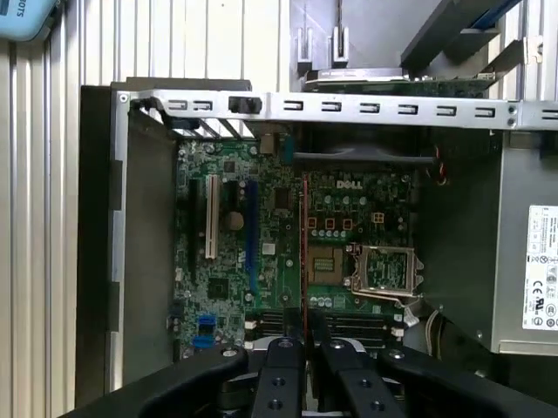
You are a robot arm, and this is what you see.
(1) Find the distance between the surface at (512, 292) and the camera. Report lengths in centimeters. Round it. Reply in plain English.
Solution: In camera coordinates, the surface at (512, 292) has a depth of 21 centimeters.
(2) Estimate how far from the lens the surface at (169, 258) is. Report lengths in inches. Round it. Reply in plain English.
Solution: The camera is separated from the surface at (169, 258) by 14 inches.
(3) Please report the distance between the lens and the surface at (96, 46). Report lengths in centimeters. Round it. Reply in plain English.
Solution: The z-distance from the camera to the surface at (96, 46) is 37 centimeters.
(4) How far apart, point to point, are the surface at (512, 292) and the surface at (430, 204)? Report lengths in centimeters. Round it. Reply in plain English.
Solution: The surface at (512, 292) and the surface at (430, 204) sit about 13 centimeters from each other.
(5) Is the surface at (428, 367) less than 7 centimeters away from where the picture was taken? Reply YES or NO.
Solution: NO
